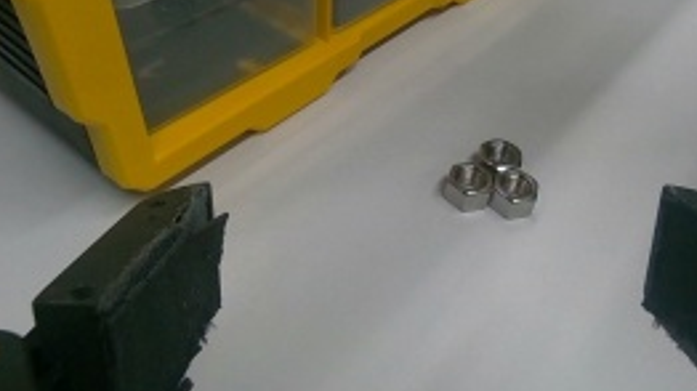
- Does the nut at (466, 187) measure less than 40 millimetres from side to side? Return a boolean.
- True
